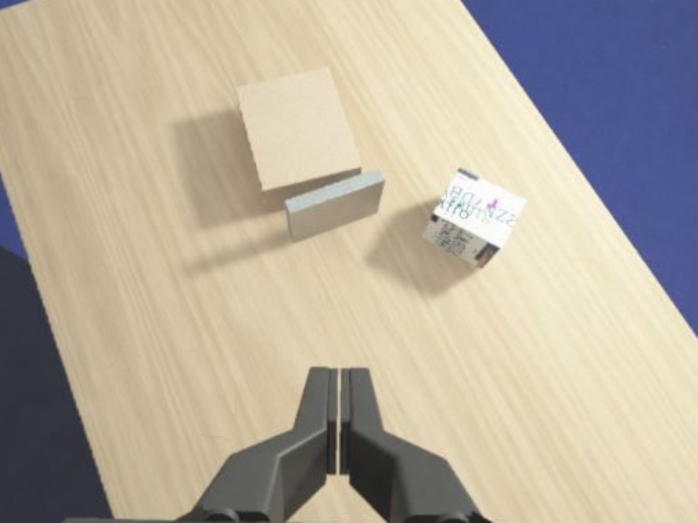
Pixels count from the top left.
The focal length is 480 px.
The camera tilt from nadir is 20°.
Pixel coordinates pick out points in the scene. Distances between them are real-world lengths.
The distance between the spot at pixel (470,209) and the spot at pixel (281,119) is 0.20 metres.
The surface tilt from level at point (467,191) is 0°.
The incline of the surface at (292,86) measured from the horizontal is 0°.
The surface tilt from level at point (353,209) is 90°.
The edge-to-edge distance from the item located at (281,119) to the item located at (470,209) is 0.08 metres.
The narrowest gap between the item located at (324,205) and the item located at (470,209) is 0.05 metres.
